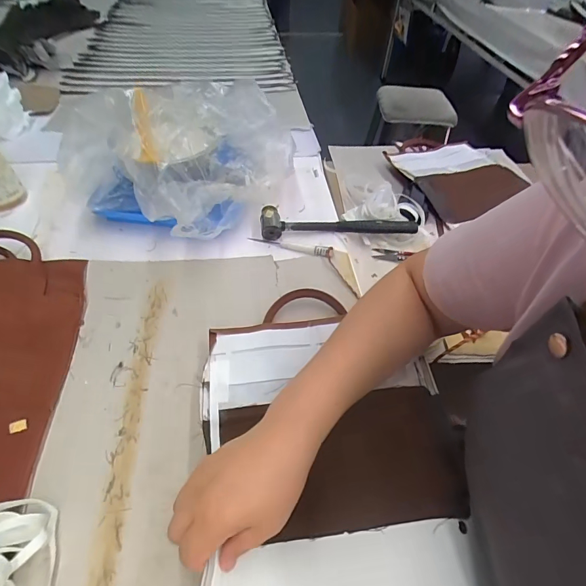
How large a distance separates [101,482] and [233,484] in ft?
0.512

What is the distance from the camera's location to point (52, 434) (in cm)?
35.8

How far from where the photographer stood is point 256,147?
0.555 meters

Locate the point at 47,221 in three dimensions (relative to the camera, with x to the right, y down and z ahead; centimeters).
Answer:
(-37.7, -10.9, 57.7)

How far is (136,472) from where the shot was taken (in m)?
0.349

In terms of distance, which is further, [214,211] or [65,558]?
[214,211]

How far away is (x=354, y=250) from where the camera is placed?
57.1 centimetres

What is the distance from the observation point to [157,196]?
0.448m

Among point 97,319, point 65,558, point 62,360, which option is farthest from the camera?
point 97,319

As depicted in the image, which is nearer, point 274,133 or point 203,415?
point 203,415

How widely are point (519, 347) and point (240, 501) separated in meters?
0.214

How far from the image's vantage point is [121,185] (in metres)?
0.559

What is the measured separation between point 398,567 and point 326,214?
19.77 inches

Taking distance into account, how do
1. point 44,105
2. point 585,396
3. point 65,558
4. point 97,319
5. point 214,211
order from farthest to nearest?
point 44,105 → point 214,211 → point 97,319 → point 65,558 → point 585,396

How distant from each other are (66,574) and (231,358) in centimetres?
22.1

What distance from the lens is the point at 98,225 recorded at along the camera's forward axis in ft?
1.837

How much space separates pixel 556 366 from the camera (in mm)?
214

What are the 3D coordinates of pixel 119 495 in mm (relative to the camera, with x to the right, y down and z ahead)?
(-155, 181, 336)

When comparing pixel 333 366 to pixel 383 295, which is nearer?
pixel 333 366

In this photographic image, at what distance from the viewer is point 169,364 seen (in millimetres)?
423

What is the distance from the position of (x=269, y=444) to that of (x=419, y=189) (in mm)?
525

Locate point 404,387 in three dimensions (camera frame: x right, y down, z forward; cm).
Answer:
(11.9, 10.1, 40.1)

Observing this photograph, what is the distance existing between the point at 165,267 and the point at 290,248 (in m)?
0.177
